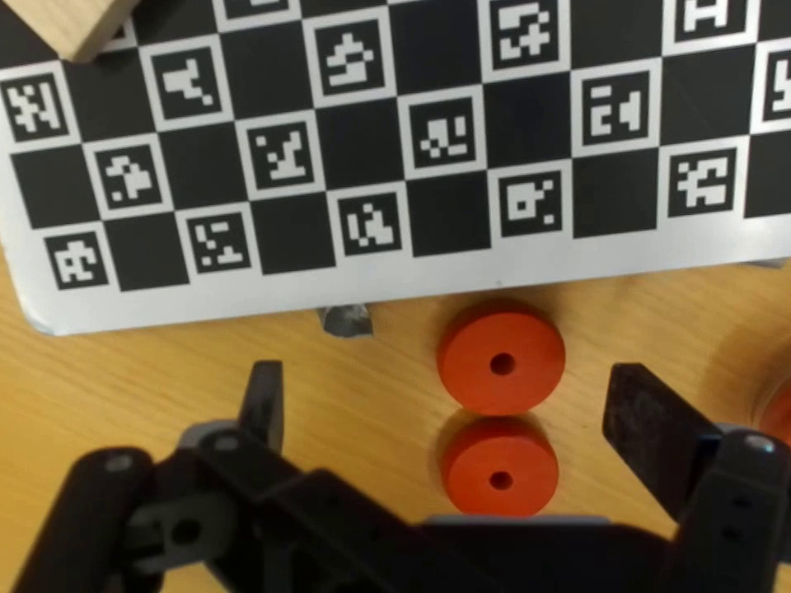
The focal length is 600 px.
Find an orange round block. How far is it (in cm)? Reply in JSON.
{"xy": [500, 459], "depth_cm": 19.2}
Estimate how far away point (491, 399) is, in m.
0.183
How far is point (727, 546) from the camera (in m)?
0.081
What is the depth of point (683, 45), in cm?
13.6
